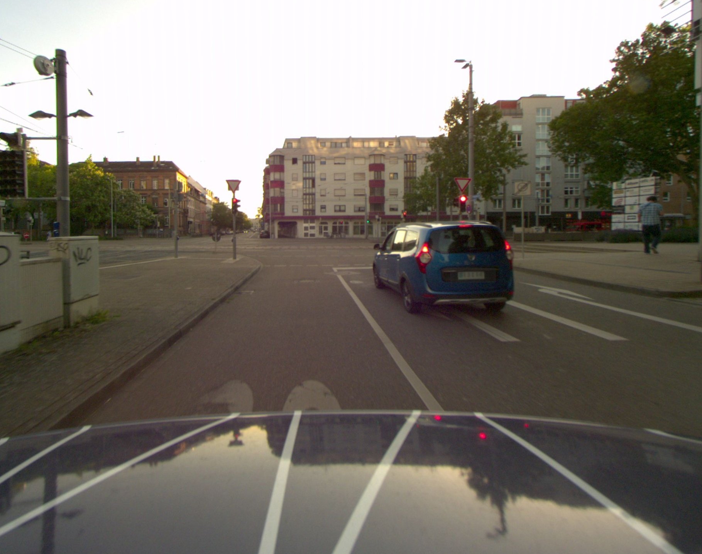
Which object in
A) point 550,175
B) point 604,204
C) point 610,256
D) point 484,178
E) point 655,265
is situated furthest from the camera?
point 550,175

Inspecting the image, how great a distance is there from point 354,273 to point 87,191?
56078mm

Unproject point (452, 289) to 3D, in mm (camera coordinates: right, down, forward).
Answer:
(1548, 164, 5943)

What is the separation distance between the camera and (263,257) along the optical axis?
19769mm

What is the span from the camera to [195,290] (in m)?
9.03

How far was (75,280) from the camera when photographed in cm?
482

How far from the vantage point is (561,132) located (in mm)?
43665

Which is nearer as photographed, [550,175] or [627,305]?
[627,305]

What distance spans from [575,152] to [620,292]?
41.5 metres

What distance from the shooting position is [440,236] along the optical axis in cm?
612

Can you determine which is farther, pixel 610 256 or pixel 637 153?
pixel 637 153

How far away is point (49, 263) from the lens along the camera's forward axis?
450 centimetres

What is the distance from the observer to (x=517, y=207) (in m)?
65.0

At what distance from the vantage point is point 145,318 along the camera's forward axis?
6.17m

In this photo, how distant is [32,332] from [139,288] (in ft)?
17.4

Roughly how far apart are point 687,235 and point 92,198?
2529 inches

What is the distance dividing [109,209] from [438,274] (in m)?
65.9

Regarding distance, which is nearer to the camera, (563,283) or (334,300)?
(334,300)

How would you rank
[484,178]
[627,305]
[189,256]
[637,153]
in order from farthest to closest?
[637,153]
[484,178]
[189,256]
[627,305]

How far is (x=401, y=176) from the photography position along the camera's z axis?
6138 cm

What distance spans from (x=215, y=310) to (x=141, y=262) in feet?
34.9

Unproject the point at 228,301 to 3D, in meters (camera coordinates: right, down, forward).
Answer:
(-3.05, 0.61, 8.38)

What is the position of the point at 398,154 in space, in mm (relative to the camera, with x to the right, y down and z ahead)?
(7769, -21385, 60641)
